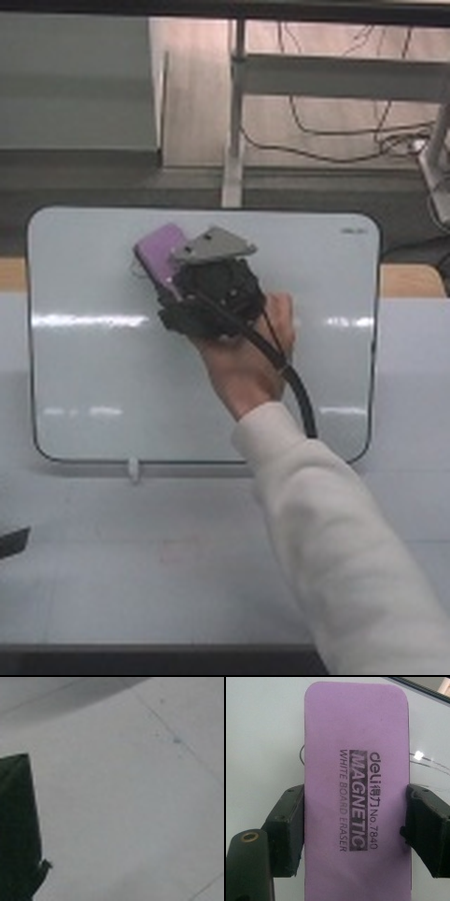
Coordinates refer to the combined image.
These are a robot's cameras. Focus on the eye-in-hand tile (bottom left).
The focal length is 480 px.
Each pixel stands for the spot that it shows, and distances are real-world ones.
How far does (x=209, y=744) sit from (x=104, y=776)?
0.044 metres

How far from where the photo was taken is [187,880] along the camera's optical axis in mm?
148

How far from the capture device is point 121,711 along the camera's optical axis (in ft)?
0.611

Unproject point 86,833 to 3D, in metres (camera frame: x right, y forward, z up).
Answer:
(-0.008, 0.155, -0.015)

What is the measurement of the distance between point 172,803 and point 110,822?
23 millimetres

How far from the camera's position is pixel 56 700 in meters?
0.186

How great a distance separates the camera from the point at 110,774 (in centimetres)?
16.9

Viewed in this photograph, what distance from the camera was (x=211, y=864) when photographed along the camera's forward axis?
0.499ft

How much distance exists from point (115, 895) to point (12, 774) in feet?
0.200

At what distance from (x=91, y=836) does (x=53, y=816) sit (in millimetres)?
14

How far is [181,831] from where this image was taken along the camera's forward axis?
15.8 cm

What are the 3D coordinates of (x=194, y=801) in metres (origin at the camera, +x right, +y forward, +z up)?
(0.029, 0.166, -0.004)

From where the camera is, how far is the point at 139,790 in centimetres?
16.6

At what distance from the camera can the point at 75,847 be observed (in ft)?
0.498

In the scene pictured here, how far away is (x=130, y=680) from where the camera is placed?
19.6 cm

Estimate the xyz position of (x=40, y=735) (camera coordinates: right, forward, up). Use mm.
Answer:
(-24, 176, 18)

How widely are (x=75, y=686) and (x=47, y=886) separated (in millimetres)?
83
